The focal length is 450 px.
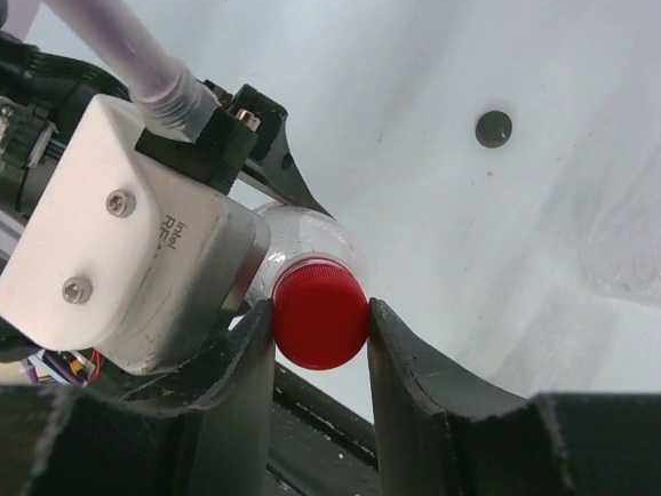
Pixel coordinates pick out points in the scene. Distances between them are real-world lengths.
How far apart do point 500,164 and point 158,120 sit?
361mm

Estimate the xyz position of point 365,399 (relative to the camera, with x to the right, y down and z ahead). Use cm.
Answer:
(3.2, 13.9, 40.7)

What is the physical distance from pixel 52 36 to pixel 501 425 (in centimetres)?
67.3

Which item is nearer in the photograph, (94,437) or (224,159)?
(94,437)

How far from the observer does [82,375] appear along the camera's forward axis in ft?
1.588

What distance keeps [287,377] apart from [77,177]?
37.0cm

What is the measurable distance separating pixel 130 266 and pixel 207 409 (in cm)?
3.7

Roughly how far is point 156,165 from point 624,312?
1.274 feet

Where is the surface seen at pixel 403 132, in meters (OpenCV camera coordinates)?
(0.067, -0.108, 0.419)

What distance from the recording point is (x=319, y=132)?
17.36 inches

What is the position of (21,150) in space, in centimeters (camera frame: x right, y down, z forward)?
(-10.0, -3.2, 14.3)

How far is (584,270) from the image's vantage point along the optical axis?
36.8 centimetres

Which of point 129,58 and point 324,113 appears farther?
point 324,113

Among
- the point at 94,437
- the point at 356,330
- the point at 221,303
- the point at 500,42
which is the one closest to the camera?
the point at 94,437

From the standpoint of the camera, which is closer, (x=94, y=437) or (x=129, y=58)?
(x=94, y=437)

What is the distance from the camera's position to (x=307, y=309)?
0.433ft

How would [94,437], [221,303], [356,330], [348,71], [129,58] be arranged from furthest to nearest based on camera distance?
[348,71] > [356,330] > [221,303] > [129,58] > [94,437]

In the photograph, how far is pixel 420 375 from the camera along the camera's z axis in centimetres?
8.5

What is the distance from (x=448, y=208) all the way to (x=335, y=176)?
0.111 m

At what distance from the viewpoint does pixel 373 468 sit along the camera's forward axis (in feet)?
1.307

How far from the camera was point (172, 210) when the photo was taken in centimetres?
8.8

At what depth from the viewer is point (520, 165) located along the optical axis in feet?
1.277

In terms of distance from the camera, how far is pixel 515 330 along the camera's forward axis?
378 mm
